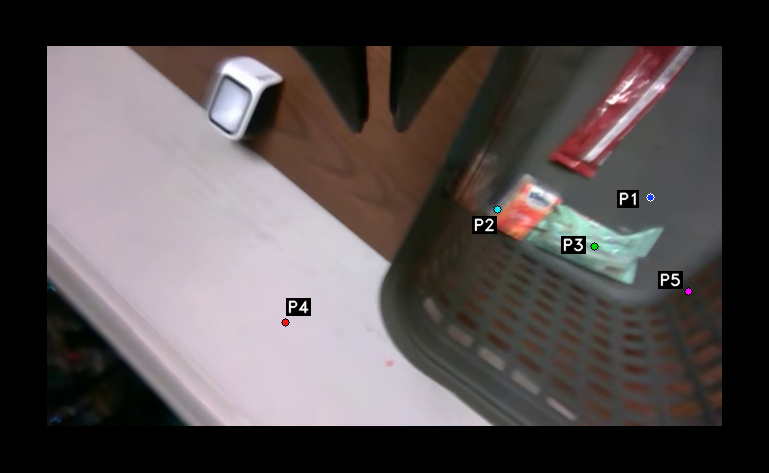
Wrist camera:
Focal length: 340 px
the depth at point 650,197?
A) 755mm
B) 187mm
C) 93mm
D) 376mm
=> D)
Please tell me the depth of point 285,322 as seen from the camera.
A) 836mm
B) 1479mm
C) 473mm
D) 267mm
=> C)
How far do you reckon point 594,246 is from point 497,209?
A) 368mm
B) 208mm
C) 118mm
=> C)
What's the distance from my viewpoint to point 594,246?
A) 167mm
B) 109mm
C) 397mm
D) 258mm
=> C)
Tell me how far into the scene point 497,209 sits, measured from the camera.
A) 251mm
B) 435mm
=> B)
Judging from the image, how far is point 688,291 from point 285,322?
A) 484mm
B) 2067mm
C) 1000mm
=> A)
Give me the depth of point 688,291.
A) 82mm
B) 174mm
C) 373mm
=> C)
